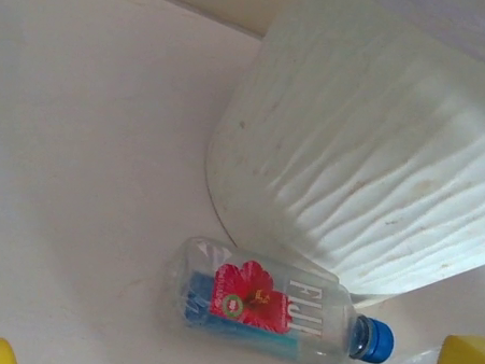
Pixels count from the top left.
Prompt: If the blue cap near <382, 341> is pushed straight away from the blue-labelled bottle near <245, 298>, which way does the blue cap near <382, 341> slide in the image, left or right?
Response: right

Prompt: For the blue cap near <382, 341> to have a larger x coordinate than the blue-labelled bottle near <245, 298>, which way must the x-axis increase across the image: left or right?
Response: right

